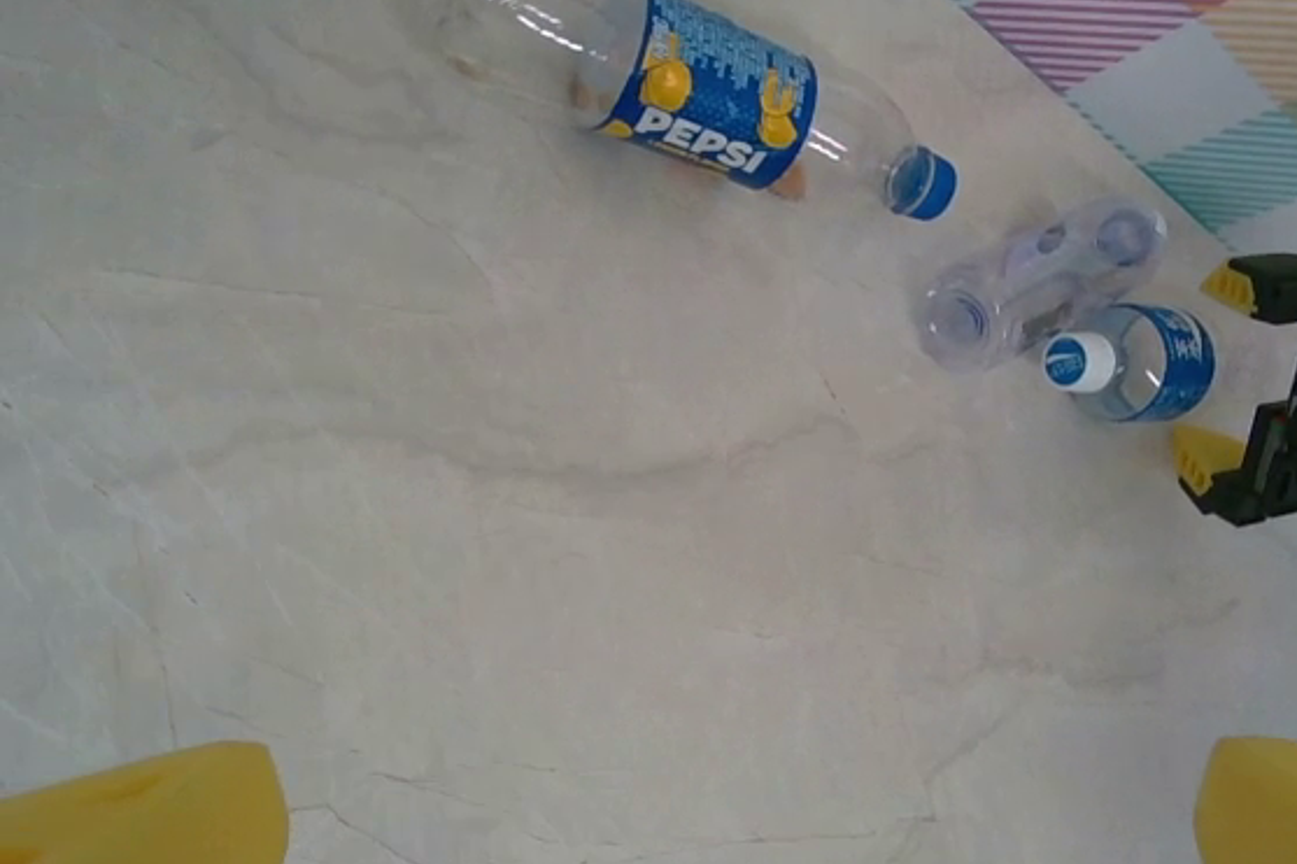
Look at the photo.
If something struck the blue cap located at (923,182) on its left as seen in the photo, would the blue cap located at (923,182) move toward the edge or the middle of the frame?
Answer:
the edge
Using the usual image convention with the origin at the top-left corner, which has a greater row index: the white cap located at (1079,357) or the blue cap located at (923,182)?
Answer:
the white cap
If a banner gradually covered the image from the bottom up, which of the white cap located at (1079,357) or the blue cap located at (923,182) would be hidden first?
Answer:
the white cap
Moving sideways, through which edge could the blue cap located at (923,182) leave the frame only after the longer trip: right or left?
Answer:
left
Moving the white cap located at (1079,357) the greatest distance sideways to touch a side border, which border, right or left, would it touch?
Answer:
left
